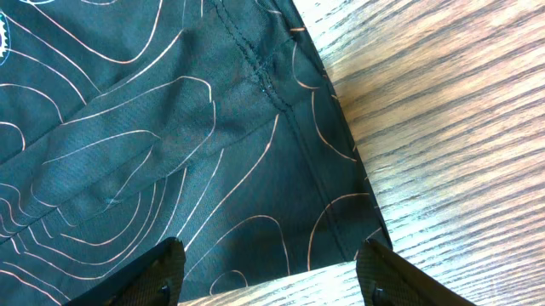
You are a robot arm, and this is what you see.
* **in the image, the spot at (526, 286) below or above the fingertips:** below
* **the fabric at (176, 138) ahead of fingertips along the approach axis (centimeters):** 4.9
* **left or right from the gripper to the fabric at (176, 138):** left
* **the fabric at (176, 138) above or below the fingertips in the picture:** above
